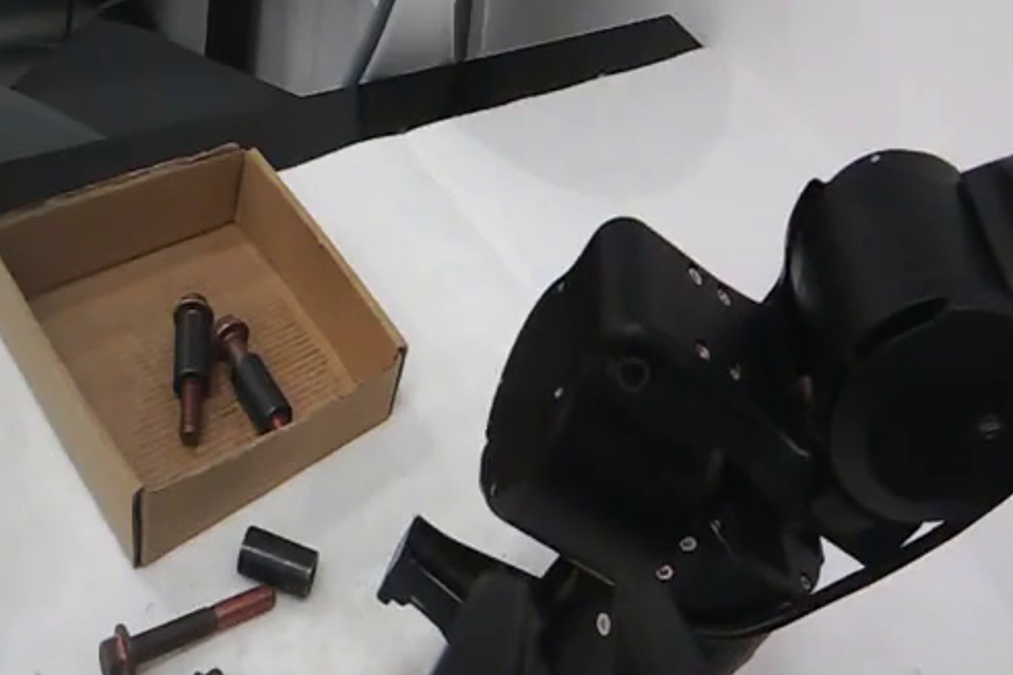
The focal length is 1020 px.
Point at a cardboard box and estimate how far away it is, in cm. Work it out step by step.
Position in the image: (345, 296)
Edges: (41, 410), (329, 240)
Size in pixels = √((329 - 41)² + (410 - 240)²) = 334 px
True size ≈ 14.8 cm
Depth = focal length · true size / size in pixels = 1020 · 14.8 / 334 = 45.2 cm
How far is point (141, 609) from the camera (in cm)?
39.2
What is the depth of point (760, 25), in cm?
78.5
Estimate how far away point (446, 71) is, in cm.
73.7
